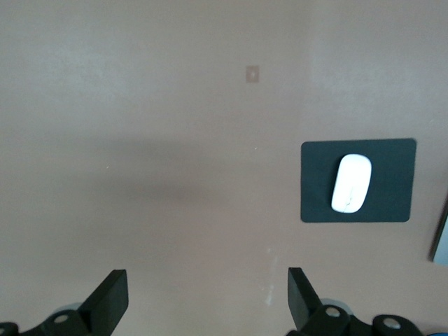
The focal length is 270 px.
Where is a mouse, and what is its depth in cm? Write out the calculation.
Location: (353, 176)
Edges: (345, 213), (359, 154)
Span in the image = √((359 − 345)² + (213 − 154)²) = 61 px
Real span ≈ 11.2 cm
Depth = focal length × real span ÷ span in the image = 270 × 11.2 ÷ 61 = 49.6 cm
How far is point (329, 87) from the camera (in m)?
0.486
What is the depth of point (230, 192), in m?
0.545
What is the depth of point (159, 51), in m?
0.504
